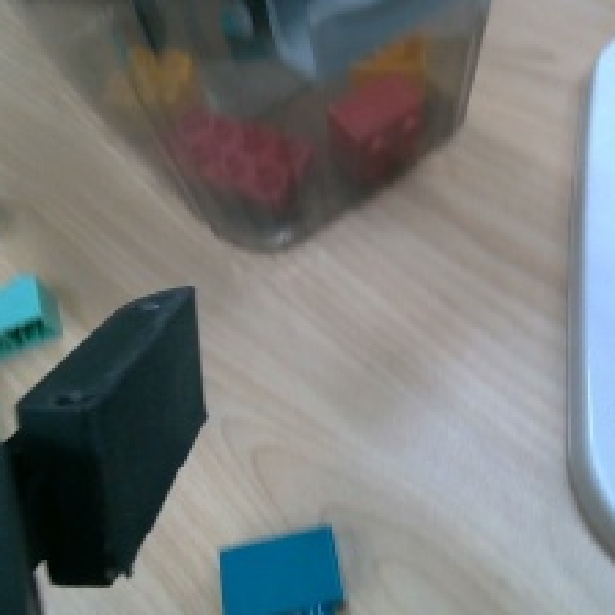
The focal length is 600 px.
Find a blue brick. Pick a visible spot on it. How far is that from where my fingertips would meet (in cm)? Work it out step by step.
Where the fingertips would meet: pixel (416, 320), depth ~ 11.2 cm
Blue brick: pixel (278, 577), depth ~ 15.9 cm
Ahead = object depth - fingertip depth = 15.9 - 11.2 = 4.7 cm
Right of the fingertips ~ -3.3 cm
Down from the fingertips ~ 7.2 cm
Distance = sqrt(ahead**2 + right**2 + down**2) = sqrt(4.7**2 + (-3.3)**2 + 7.2**2) = 9.2 cm
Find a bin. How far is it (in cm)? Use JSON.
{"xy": [270, 218], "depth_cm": 21.1}
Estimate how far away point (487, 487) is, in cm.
18.2
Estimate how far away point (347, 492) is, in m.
0.184
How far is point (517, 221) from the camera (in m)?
0.235
